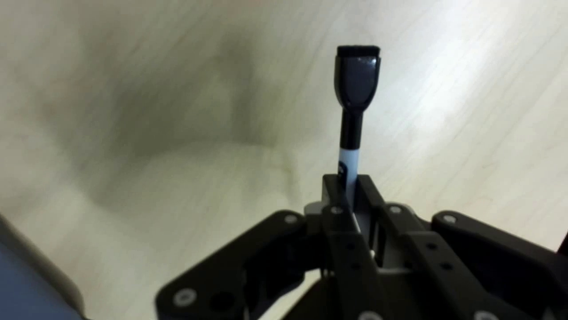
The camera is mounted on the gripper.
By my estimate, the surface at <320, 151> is twenty-five centimetres from the camera.
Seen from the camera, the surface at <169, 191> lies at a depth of twenty-five centimetres.
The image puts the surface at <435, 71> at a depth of twenty-three centimetres.
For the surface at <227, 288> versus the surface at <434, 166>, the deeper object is the surface at <434, 166>.
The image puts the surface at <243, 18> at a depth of twenty-one centimetres.
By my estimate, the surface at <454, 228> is eleven centimetres from the camera.
